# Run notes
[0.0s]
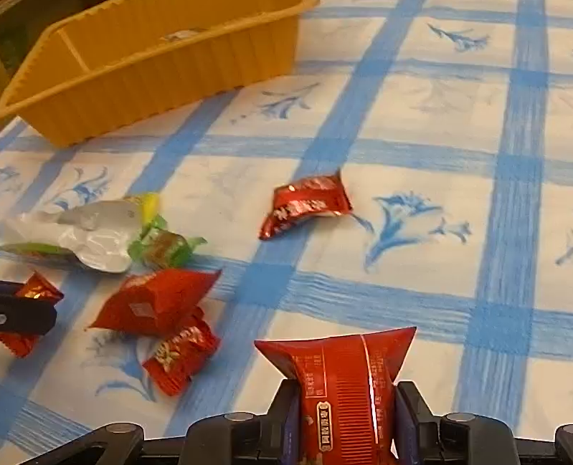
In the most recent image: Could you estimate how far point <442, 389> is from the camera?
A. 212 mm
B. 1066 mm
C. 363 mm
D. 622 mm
A
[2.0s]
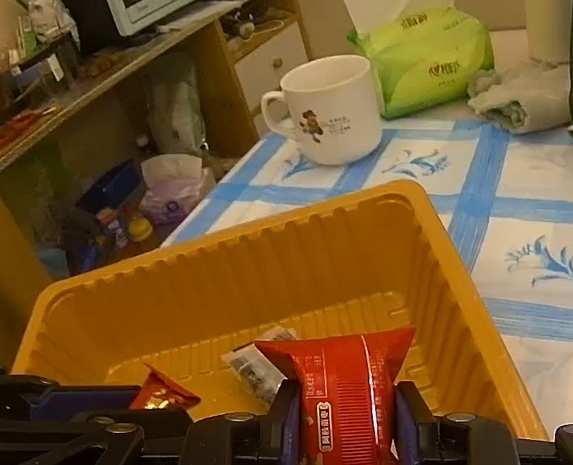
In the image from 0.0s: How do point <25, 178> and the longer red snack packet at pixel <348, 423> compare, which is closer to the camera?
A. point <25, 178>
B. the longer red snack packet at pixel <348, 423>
B
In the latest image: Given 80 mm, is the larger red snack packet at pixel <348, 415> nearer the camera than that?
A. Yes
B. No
B
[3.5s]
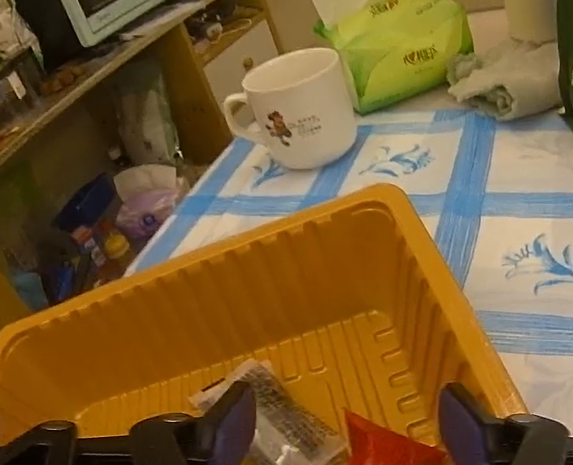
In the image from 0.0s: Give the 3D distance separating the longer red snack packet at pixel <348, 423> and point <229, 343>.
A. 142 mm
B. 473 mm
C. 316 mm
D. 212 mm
A
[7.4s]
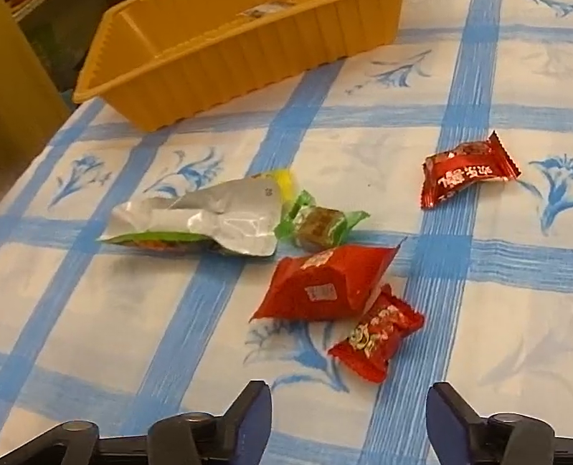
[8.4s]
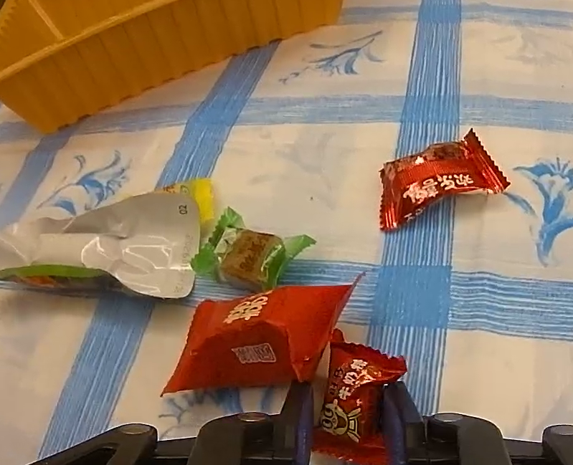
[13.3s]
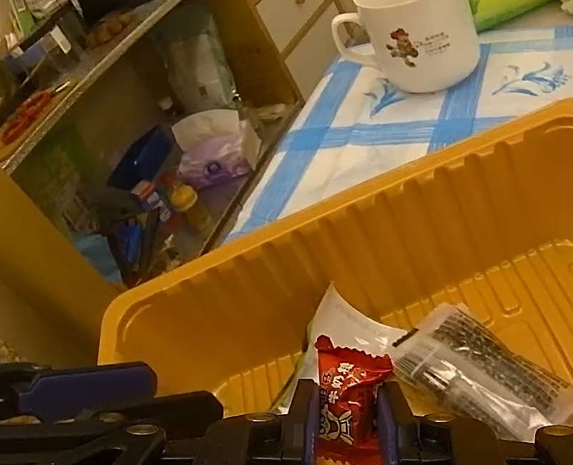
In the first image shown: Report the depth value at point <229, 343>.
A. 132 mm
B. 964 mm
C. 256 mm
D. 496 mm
C
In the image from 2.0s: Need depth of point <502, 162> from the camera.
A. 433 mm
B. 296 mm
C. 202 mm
A
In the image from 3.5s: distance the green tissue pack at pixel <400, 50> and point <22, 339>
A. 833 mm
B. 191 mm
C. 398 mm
C
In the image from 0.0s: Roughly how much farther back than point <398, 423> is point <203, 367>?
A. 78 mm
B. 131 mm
B
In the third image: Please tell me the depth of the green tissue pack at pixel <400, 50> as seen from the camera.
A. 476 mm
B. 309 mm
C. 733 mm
A
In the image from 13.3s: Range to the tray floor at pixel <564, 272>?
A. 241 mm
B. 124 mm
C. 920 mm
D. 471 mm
A
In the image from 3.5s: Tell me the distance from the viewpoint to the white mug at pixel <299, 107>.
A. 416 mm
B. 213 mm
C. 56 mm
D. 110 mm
A
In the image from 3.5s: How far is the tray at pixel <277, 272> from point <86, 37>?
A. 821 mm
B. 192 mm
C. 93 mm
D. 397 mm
A
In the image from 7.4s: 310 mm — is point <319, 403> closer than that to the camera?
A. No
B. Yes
B
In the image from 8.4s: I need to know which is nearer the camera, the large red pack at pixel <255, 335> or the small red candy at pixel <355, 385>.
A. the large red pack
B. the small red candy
B
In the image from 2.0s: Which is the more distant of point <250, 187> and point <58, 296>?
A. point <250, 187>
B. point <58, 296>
A
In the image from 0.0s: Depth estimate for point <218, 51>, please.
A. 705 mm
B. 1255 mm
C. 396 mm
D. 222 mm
C
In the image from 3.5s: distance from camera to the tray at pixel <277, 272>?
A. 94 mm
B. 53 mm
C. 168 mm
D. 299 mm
D
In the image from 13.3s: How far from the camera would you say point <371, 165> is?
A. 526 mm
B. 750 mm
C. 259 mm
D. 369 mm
D
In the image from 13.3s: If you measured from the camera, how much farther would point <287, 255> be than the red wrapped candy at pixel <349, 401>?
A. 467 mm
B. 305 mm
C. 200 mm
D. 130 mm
D
